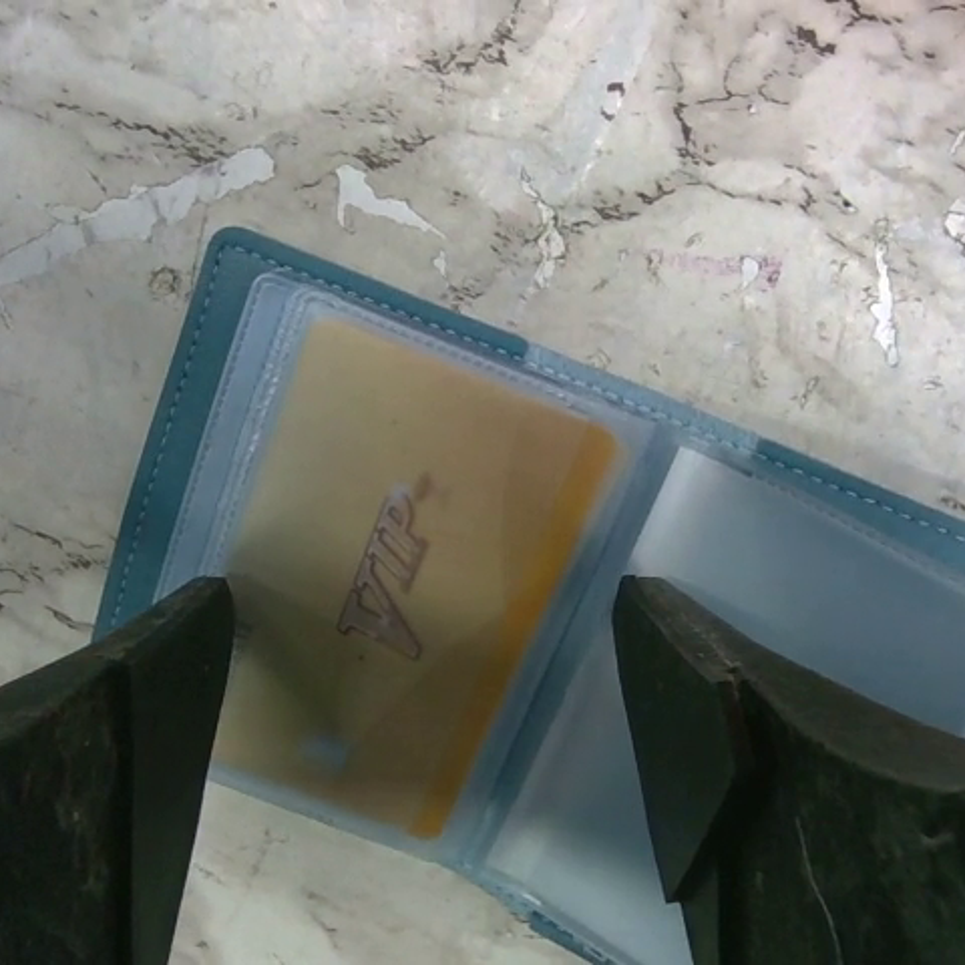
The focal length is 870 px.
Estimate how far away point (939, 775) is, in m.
0.07
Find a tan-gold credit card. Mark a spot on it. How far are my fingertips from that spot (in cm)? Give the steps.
Where the fingertips would meet: at (424, 596), depth: about 14.9 cm
Tan-gold credit card: at (431, 477), depth: about 15.3 cm
Forward = object depth - fingertip depth = 15.3 - 14.9 = 0.4 cm
Right of the fingertips: about 0.1 cm
Down from the fingertips: about -2.0 cm
Straight-line distance = sqrt(forward^2 + right^2 + down^2) = sqrt(0.4^2 + 0.1^2 + (-2.0)^2) = 2.0 cm
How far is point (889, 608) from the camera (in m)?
0.15
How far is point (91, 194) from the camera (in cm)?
15.3
